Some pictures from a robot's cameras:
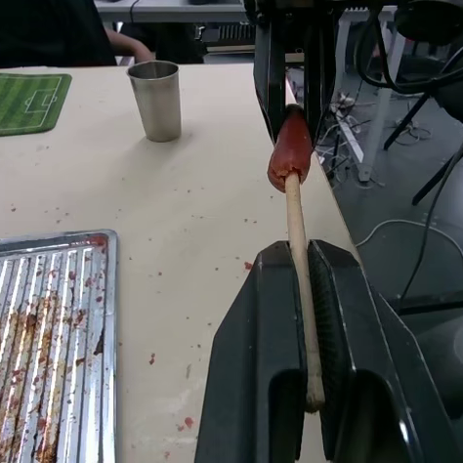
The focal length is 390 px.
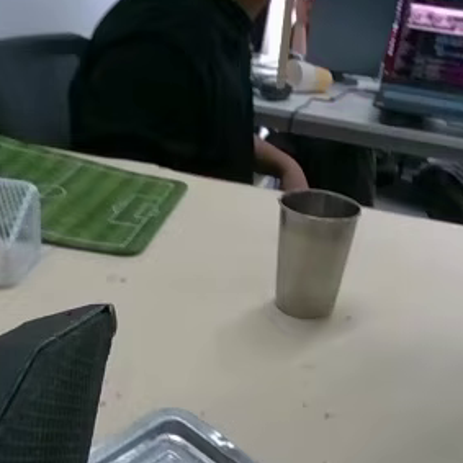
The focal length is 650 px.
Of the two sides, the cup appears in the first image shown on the left.
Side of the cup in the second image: right.
